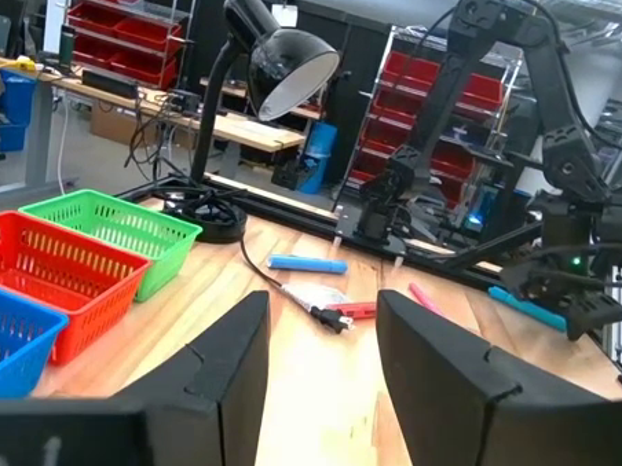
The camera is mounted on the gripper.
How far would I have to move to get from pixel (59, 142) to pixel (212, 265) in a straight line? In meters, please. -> The distance is about 2.62 meters.
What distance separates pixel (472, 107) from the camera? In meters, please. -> Close to 4.29 meters.
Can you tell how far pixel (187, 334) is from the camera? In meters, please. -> Approximately 0.40 meters.
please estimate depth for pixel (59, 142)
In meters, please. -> Close to 2.66 meters.
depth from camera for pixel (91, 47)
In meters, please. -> That's 4.66 meters.
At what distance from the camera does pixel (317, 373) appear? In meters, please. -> The camera is 0.41 meters from pixel (317, 373).
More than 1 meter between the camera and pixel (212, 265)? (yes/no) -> No.
